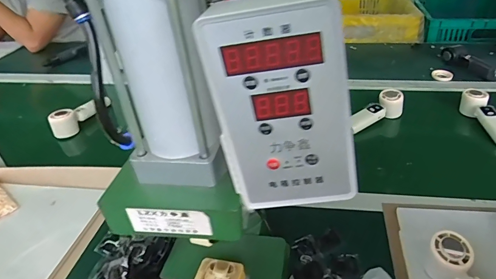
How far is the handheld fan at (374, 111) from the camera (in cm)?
82.5
